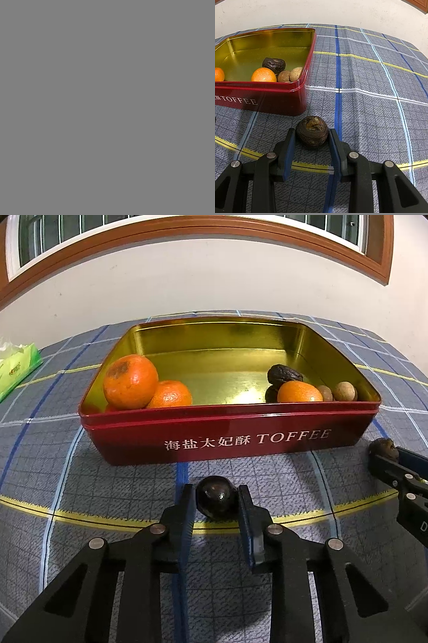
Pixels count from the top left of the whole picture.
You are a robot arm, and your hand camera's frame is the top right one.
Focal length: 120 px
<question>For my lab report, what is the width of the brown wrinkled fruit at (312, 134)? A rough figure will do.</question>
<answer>About 3 cm.</answer>
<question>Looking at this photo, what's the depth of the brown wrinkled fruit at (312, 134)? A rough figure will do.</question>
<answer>About 11 cm.</answer>
